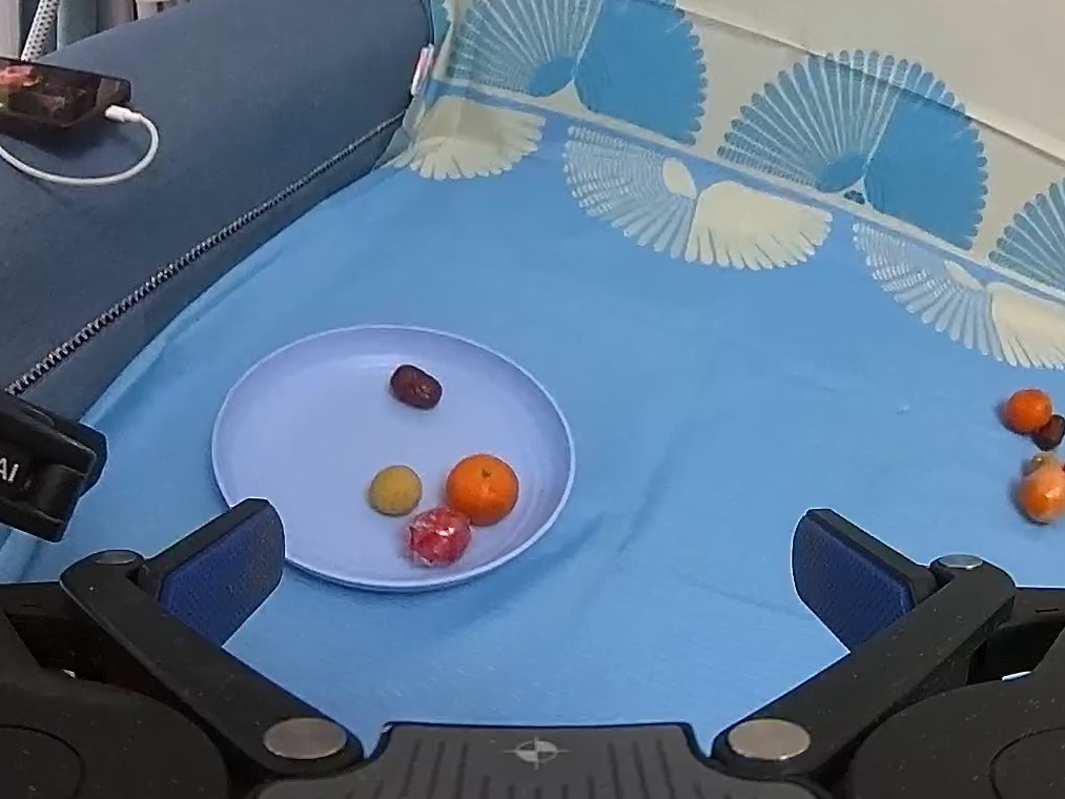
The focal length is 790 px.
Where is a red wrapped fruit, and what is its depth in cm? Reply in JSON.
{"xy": [438, 537], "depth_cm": 37.0}
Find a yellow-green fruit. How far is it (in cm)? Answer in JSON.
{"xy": [394, 492], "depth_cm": 39.8}
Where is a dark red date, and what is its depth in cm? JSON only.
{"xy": [417, 387], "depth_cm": 46.9}
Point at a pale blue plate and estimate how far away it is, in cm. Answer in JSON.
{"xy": [294, 432], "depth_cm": 43.8}
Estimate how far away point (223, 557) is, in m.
0.105
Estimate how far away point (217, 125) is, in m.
0.509
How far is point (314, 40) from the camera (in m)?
0.625
